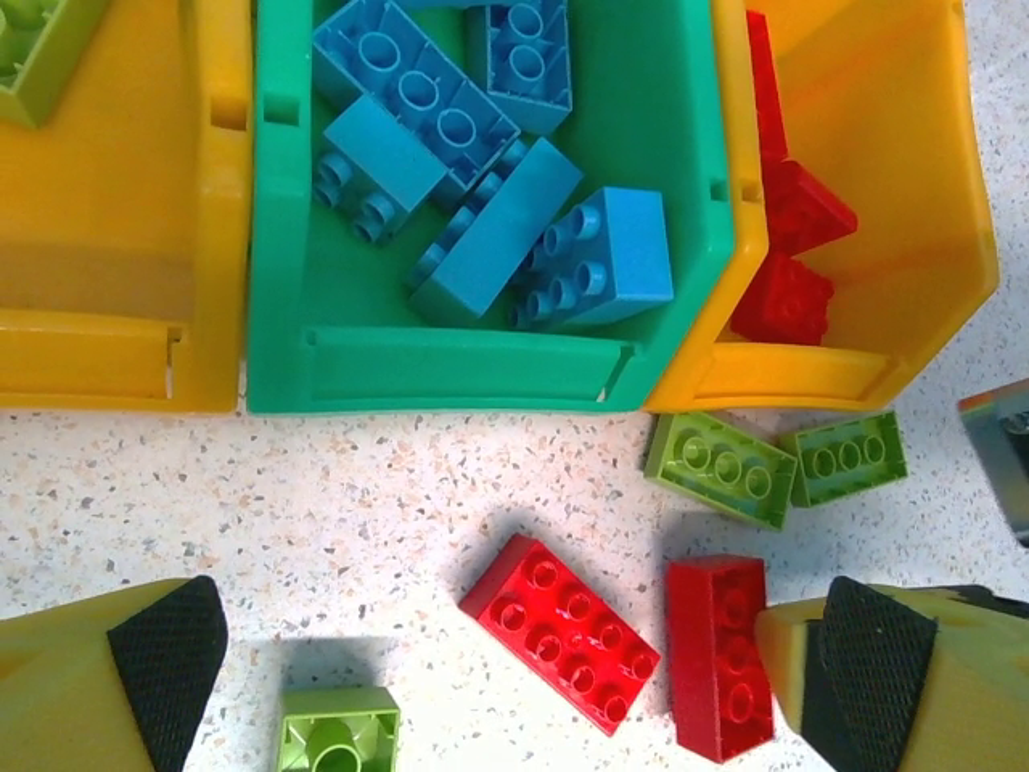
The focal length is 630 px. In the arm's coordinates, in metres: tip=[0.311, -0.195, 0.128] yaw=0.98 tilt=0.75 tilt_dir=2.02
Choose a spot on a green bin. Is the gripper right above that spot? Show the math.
Green bin: at (450, 362)
Where the gripper would land: (367, 543)
Error right in the image ≈ 0.012 m
Error up in the image ≈ 0.052 m
Image right, in the arm's axes = (cos(yaw), sin(yaw)) = (cos(0.98), sin(0.98)) = (0.557, 0.830)
Image up, in the arm's axes = (-sin(yaw), cos(yaw)) = (-0.830, 0.557)
Move = error right × image right + error up × image up = 0.012 × (0.557, 0.830) + 0.052 × (-0.830, 0.557) = (-0.036, 0.039) m
Target = tip + move = (0.311, -0.195) + (-0.036, 0.039) = (0.275, -0.156) m
Distance to move = √((-0.036)² + 0.039²) = 0.053 m
Lined up (within 0.02 m)? 0.053 ≥ 0.02, so no
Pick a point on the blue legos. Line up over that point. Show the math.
Blue legos: at (483, 242)
Where the gripper would land: (367, 543)
Error right in the image ≈ 0.024 m
Error up in the image ≈ 0.090 m
Image right, in the arm's axes = (cos(yaw), sin(yaw)) = (cos(0.98), sin(0.98)) = (0.557, 0.830)
Image up, in the arm's axes = (-sin(yaw), cos(yaw)) = (-0.830, 0.557)
Move = error right × image right + error up × image up = 0.024 × (0.557, 0.830) + 0.090 × (-0.830, 0.557) = (-0.061, 0.070) m
Target = tip + move = (0.311, -0.195) + (-0.061, 0.070) = (0.250, -0.125) m
Distance to move = √((-0.061)² + 0.070²) = 0.093 m
Already lined up (within 0.02 m)? 0.093 ≥ 0.02, so no
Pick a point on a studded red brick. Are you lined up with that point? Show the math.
Studded red brick: at (563, 631)
Where the gripper would land: (367, 543)
Error right in the image ≈ 0.061 m
Error up in the image ≈ -0.028 m
Image right, in the arm's axes = (cos(yaw), sin(yaw)) = (cos(0.98), sin(0.98)) = (0.557, 0.830)
Image up, in the arm's axes = (-sin(yaw), cos(yaw)) = (-0.830, 0.557)
Move = error right × image right + error up × image up = 0.061 × (0.557, 0.830) + (-0.028) × (-0.830, 0.557) = (0.057, 0.035) m
Target = tip + move = (0.311, -0.195) + (0.057, 0.035) = (0.368, -0.160) m
Distance to move = √(0.057² + 0.035²) = 0.067 m
Lined up (within 0.02 m)? 0.067 ≥ 0.02, so no
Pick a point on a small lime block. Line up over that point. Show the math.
Small lime block: at (338, 737)
Where the gripper would land: (367, 543)
Error right in the image ≈ -0.010 m
Error up in the image ≈ -0.050 m
Image right, in the arm's axes = (cos(yaw), sin(yaw)) = (cos(0.98), sin(0.98)) = (0.557, 0.830)
Image up, in the arm's axes = (-sin(yaw), cos(yaw)) = (-0.830, 0.557)
Move = error right × image right + error up × image up = -0.010 × (0.557, 0.830) + (-0.050) × (-0.830, 0.557) = (0.036, -0.036) m
Target = tip + move = (0.311, -0.195) + (0.036, -0.036) = (0.347, -0.231) m
Distance to move = √(0.036² + (-0.036)²) = 0.051 m
Already lined up (within 0.02 m)? 0.051 ≥ 0.02, so no
